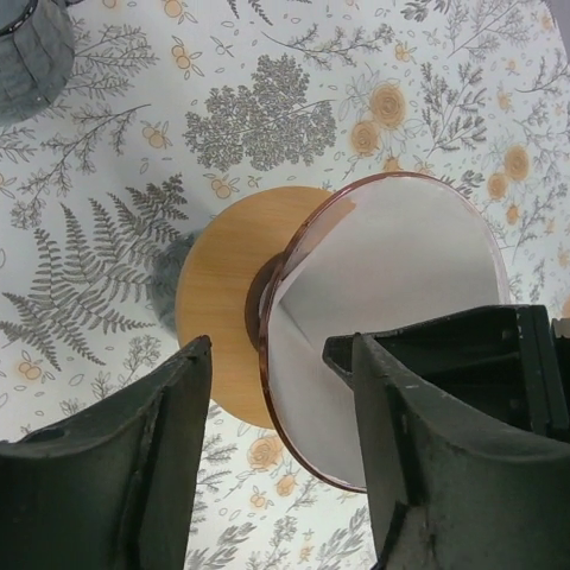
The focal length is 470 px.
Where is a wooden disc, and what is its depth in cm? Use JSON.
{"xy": [253, 230], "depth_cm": 21.3}
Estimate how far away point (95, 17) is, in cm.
30.5
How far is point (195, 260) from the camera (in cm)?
20.3
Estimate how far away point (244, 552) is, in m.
0.38
